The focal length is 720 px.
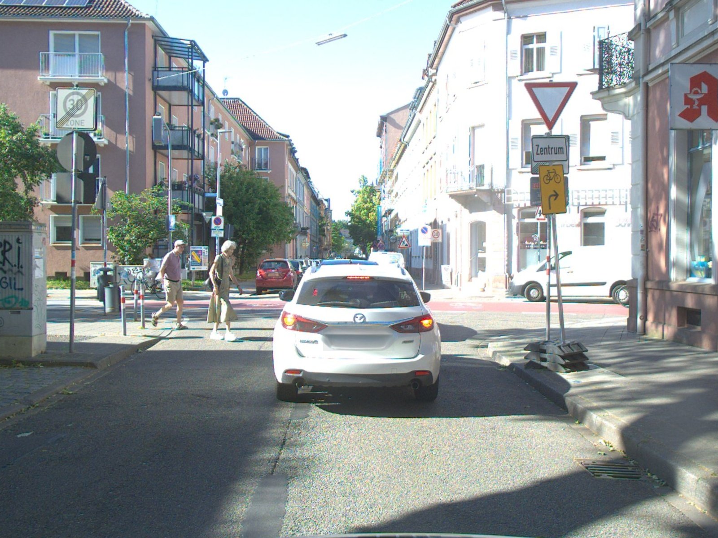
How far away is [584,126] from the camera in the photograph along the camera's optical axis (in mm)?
29949

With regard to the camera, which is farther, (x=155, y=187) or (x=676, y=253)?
(x=155, y=187)

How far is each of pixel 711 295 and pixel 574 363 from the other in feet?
8.23

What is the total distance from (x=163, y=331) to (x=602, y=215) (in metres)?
21.0

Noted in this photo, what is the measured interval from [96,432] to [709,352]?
780 centimetres

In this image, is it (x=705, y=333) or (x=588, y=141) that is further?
(x=588, y=141)

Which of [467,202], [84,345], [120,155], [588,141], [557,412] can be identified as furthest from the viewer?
[120,155]

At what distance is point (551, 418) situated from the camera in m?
7.23

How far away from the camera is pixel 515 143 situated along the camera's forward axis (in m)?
30.8

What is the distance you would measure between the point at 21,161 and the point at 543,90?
2108 centimetres

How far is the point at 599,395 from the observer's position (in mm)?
7655

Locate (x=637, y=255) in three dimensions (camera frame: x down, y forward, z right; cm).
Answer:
(-23, 1284, 499)

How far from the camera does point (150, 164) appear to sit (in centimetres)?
3577

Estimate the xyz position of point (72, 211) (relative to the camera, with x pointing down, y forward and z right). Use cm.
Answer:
(-263, 3501, -1371)

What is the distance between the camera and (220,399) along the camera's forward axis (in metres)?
8.24

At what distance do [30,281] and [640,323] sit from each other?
9894mm

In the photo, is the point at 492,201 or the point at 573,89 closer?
the point at 573,89

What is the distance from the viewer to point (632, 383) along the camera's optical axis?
8.08 meters

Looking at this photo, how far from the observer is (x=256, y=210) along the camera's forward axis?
4380 cm

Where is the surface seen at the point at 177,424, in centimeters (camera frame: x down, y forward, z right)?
(142, 701, -175)

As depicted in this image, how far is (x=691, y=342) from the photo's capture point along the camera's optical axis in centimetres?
1083

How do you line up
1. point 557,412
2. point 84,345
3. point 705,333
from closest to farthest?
point 557,412 → point 705,333 → point 84,345

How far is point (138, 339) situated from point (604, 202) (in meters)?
22.1
